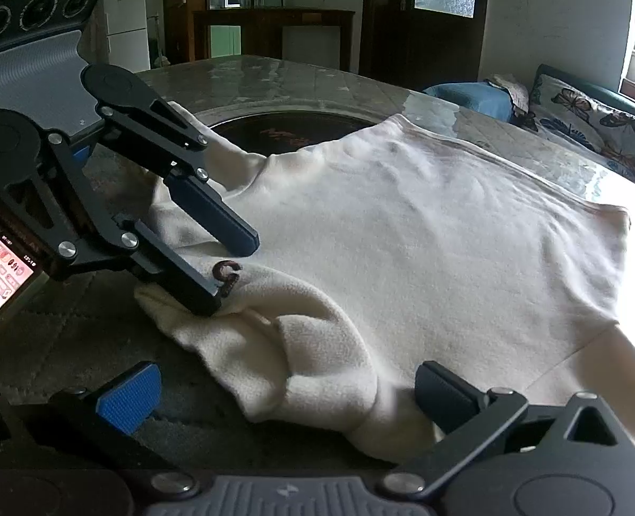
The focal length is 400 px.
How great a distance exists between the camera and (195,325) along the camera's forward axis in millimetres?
170

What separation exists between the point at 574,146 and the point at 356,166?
1.49 meters

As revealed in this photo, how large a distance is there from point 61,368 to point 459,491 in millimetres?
172

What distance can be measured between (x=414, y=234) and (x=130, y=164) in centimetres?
25.7

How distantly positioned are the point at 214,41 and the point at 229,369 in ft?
14.96

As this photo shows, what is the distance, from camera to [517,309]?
0.19m

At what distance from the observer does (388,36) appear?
7.943 ft

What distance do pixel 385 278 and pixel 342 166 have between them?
0.518 feet

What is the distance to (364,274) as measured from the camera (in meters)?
0.21

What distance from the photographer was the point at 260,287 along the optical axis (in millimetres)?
179

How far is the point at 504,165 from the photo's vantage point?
0.35 meters

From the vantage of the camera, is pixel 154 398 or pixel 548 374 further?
pixel 548 374

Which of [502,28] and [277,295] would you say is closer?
[277,295]

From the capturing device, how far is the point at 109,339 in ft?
0.55

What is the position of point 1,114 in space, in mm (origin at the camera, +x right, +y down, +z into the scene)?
(-142, -68, 129)

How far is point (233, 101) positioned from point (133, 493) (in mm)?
533

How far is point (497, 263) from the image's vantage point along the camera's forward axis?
22.3cm

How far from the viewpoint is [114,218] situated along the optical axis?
0.497 feet

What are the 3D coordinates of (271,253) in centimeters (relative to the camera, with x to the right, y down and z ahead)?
(-2.6, -0.3, 21.8)

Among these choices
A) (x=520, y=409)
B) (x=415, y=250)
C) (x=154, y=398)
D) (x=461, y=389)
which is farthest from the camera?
(x=415, y=250)

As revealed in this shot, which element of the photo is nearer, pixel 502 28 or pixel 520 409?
pixel 520 409

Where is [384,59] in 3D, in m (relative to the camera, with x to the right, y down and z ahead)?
(0.488, -1.387, 2.491)

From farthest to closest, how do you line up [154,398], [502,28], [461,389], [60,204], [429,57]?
[429,57] > [502,28] > [60,204] > [154,398] > [461,389]
